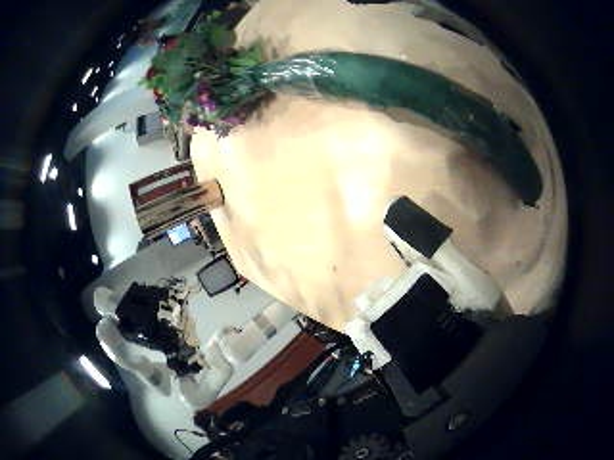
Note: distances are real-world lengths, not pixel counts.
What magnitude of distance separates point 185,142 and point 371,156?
3.469 meters

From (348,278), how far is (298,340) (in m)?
1.722

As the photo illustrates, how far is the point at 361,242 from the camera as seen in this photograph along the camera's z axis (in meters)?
0.173

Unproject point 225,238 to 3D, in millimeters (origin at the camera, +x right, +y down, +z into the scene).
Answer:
(-386, 60, 665)

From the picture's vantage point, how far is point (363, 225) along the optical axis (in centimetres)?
16.2

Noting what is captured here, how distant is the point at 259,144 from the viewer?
0.223 meters

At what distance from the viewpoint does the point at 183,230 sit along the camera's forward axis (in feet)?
5.628

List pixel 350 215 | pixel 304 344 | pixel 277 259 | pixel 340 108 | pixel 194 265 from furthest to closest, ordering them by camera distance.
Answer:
pixel 194 265 > pixel 304 344 > pixel 277 259 > pixel 350 215 > pixel 340 108

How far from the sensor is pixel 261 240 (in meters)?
0.368

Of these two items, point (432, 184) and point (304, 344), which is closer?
point (432, 184)

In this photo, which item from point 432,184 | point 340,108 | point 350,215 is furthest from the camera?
point 350,215

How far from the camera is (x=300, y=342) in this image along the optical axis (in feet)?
4.574

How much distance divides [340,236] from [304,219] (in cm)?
6.5

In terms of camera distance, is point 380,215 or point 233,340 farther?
point 233,340

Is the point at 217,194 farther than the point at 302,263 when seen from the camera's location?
Yes

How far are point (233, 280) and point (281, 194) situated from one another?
6.761 ft

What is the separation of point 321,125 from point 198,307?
8.242ft

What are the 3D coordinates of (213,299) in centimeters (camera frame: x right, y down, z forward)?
(-133.8, 109.9, 181.1)

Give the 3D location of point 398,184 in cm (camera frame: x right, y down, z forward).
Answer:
(8.9, -3.9, 11.9)

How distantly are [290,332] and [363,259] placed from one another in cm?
191.4

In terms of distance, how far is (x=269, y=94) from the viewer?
164 millimetres

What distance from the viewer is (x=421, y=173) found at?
0.101m

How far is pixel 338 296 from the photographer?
9.80 inches
